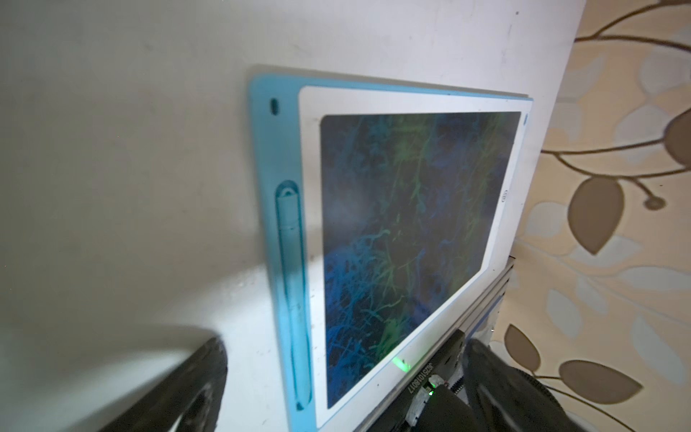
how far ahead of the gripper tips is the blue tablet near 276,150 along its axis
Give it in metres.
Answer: 0.021 m
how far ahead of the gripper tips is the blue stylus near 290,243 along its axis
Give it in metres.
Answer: 0.021 m
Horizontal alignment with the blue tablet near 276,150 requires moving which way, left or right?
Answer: left
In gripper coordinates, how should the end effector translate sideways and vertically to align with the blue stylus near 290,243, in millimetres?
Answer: 22 mm to the left, then 33 mm up
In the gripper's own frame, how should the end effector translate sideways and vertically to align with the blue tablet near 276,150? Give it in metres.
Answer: 0.024 m to the left, then 0.069 m up
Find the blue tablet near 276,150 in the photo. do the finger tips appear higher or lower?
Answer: lower
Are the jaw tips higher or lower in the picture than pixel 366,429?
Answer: higher
